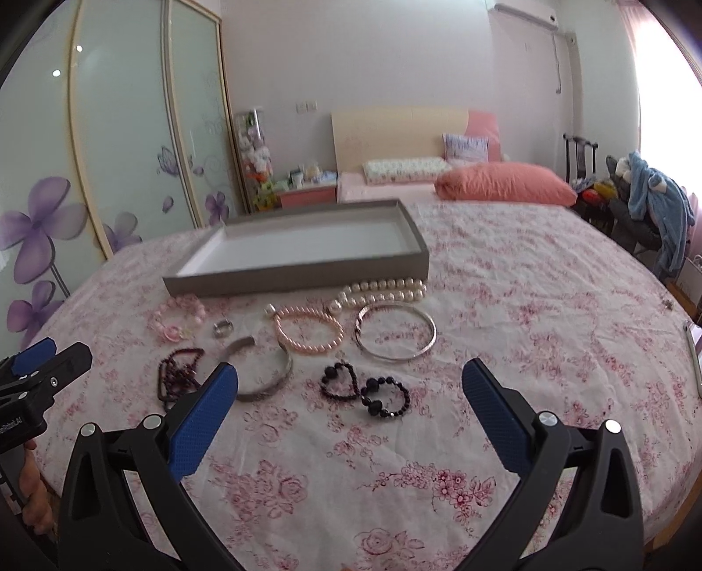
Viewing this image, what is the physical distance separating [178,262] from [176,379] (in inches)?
8.10

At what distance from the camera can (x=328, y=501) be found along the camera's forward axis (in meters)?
0.116

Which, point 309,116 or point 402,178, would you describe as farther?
point 309,116

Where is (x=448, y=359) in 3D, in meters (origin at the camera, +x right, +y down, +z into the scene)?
(0.076, 0.057, 0.196)

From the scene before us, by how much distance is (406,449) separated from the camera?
141 millimetres

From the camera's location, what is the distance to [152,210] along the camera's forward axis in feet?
3.630

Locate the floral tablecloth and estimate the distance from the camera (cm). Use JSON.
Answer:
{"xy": [504, 308], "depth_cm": 23.4}

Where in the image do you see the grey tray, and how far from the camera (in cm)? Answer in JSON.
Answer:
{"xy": [303, 275], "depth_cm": 28.2}

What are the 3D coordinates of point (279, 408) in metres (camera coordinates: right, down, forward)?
(-0.050, 0.087, 0.174)

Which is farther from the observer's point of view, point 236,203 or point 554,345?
point 236,203

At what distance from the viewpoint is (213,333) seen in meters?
0.247

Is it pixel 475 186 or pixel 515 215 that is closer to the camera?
pixel 515 215

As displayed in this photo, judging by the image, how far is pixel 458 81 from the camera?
1.739m

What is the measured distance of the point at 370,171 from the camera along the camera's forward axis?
1.808m

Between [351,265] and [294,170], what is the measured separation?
2.205 meters

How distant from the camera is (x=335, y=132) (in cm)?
197.8

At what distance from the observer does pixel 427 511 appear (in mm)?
105

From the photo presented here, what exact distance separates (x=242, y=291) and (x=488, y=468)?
0.953 feet

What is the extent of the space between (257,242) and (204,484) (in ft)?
1.189
